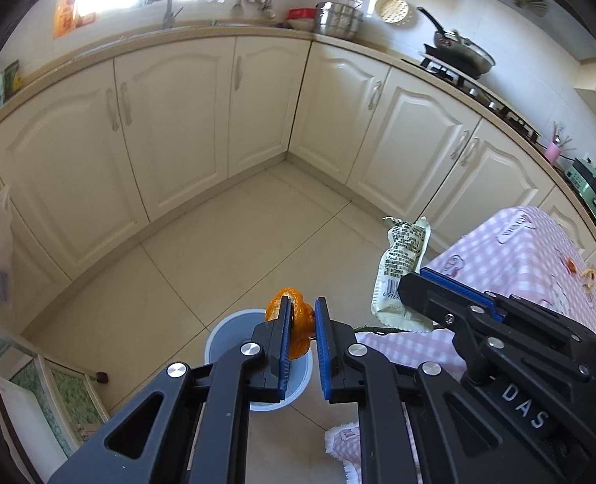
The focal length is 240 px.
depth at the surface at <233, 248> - 0.96 m
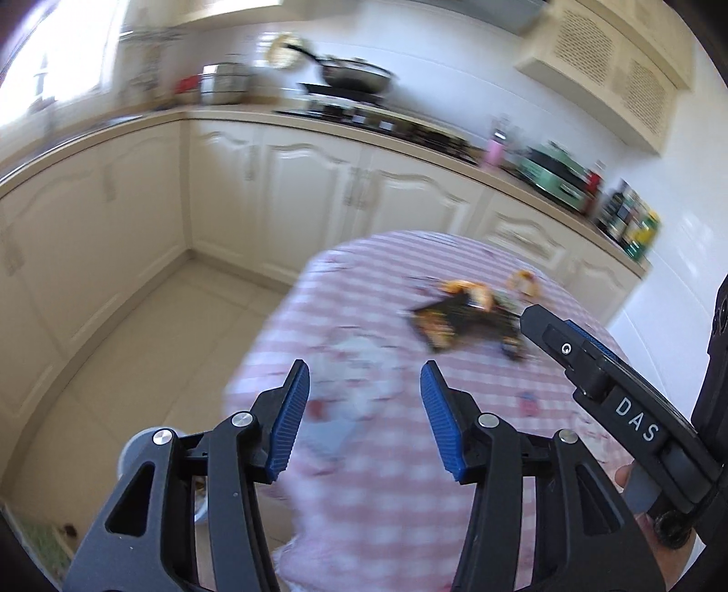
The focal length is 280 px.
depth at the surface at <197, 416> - 0.75 m
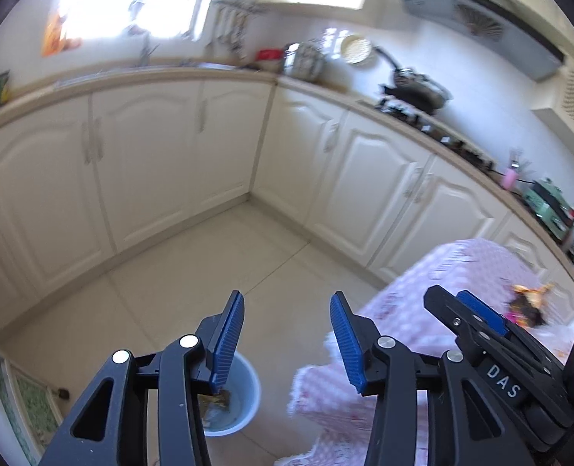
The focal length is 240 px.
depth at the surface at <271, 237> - 1.29 m
